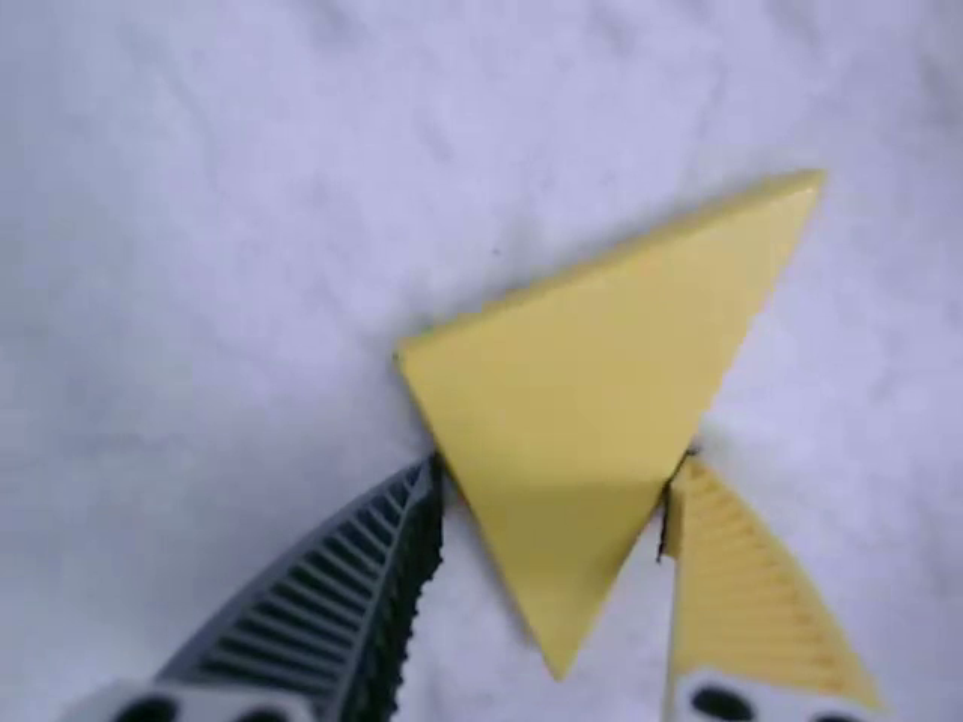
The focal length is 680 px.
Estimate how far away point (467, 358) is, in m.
0.104
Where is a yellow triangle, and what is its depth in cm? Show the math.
Location: (563, 397)
Endpoints: (479, 313), (694, 428)
Apparent size = √((694 − 479)² + (428 − 313)²) = 244 px
Real size ≈ 3.9 cm
Depth = focal length × real size ÷ apparent size = 680 × 3.9 ÷ 244 = 10.9 cm
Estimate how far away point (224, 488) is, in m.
0.121
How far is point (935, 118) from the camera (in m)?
0.100
